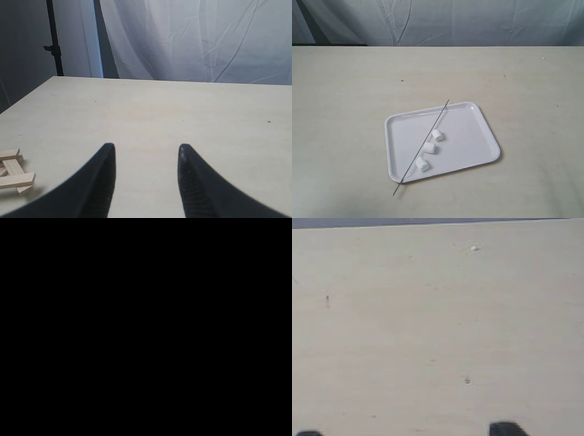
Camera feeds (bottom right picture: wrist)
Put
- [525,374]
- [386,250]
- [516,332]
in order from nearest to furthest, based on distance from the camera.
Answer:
[525,374] < [516,332] < [386,250]

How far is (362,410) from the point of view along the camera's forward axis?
15.61 inches

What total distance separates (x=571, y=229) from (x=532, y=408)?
1.092ft

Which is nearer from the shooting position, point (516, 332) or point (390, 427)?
point (390, 427)

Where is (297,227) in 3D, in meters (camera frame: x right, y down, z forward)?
(-0.219, -0.155, 0.827)

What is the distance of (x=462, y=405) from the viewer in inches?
15.82

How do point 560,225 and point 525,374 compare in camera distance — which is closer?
point 525,374

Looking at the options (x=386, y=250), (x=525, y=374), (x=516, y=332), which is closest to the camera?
(x=525, y=374)

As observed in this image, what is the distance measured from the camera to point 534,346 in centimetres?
46.5

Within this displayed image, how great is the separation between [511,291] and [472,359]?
0.123 m

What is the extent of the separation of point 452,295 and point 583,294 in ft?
0.415

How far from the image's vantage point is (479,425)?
1.267ft

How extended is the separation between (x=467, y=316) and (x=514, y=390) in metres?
0.110

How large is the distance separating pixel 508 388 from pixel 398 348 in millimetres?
101

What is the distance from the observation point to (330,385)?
420 millimetres

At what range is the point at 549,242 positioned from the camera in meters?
0.639

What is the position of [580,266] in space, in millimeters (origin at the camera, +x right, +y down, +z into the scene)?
(150, -64, 586)

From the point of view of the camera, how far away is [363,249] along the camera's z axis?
624 millimetres

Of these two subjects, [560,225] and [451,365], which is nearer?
[451,365]

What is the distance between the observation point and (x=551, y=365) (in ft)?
1.457

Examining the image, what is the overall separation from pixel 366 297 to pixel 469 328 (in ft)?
0.370

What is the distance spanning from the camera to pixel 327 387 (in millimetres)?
417

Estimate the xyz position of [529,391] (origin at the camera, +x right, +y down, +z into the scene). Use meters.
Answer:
(0.069, 0.049, 0.417)
